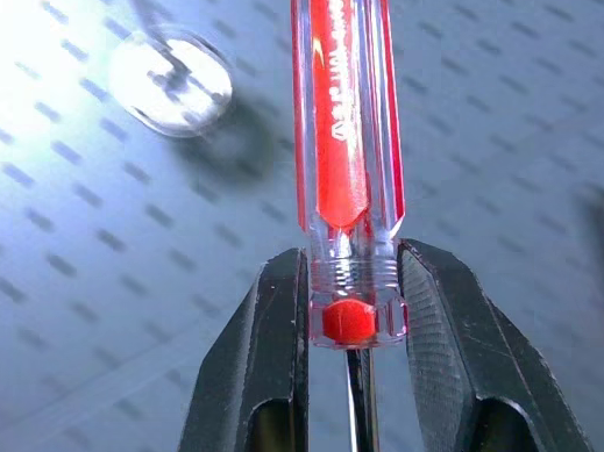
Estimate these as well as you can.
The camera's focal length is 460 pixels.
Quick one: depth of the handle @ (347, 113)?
Looks like 10.1cm.
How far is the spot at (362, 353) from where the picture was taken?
Estimated at 9.5cm.
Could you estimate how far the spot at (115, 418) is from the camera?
About 23.7cm.
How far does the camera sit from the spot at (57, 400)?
Depth: 23.9cm.
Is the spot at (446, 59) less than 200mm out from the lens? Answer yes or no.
No
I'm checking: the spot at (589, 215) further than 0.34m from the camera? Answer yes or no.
No
